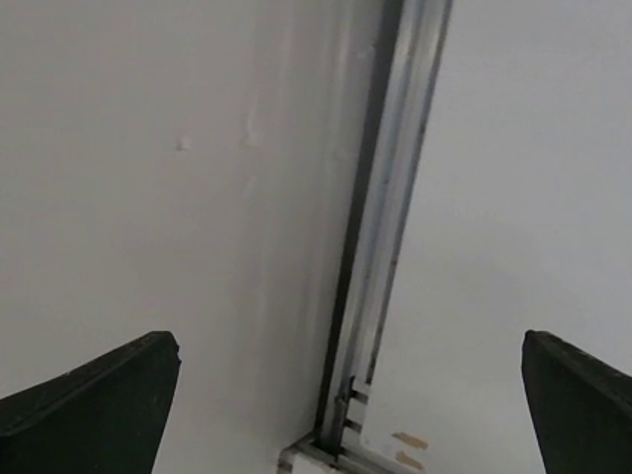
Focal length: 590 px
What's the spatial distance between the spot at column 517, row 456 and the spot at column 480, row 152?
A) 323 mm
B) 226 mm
B
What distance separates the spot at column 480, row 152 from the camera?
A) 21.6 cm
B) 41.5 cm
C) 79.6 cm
B
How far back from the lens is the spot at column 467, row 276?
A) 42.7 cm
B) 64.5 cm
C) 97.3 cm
A
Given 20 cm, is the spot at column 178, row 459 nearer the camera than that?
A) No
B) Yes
A
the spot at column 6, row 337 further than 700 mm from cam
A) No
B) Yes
A
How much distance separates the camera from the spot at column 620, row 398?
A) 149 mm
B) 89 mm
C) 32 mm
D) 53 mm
B
